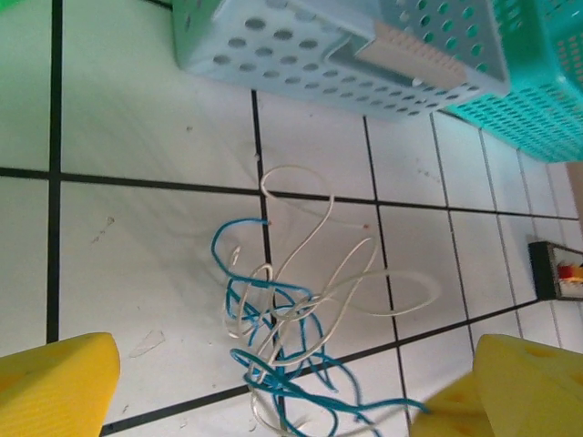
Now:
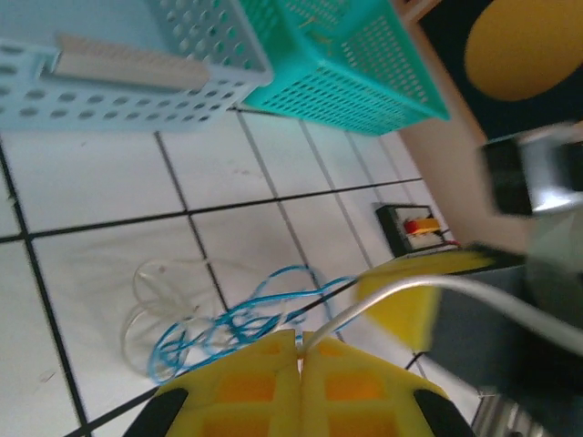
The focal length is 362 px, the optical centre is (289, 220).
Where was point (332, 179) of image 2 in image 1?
[497, 200]
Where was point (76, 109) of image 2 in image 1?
[326, 84]
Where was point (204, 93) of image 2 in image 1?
[437, 91]
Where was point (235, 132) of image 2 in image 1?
[424, 130]
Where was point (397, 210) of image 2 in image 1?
[554, 250]
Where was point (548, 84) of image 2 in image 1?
out of view
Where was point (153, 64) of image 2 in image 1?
[430, 60]
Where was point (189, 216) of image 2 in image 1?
[378, 206]
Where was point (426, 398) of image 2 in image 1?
on the gripper
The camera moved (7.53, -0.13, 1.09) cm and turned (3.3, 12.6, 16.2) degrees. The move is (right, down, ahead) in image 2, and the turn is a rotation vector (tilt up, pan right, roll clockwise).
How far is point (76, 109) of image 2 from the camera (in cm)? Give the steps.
Same point in image 1: (326, 84)
Lens distortion: small
Corrected for the turn = (326, 84) rotated by (-3.3, -12.6, -16.2) degrees = (211, 112)
Disparity in x = 211 - 76 = 135 px
Pixels from centre = 211 - 289 = -78 px
Depth = (focal length * move right - pixels from centre * move ahead) / disparity = (362 * 7.53 - (-78) * 1.09) / 135 = (2725.86 - (-85.02)) / 135 = 2810.88 / 135 = 20.8 cm
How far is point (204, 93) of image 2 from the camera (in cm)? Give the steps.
Same point in image 1: (437, 91)
Lens distortion: small
Corrected for the turn = (437, 91) rotated by (-3.3, -12.6, -16.2) degrees = (314, 97)
Disparity in x = 314 - 204 = 110 px
Pixels from centre = 314 - 289 = 25 px
Depth = (focal length * move right - pixels from centre * move ahead) / disparity = (362 * 7.53 - 25 * 1.09) / 110 = (2725.86 - 27.25) / 110 = 2698.61 / 110 = 24.5 cm
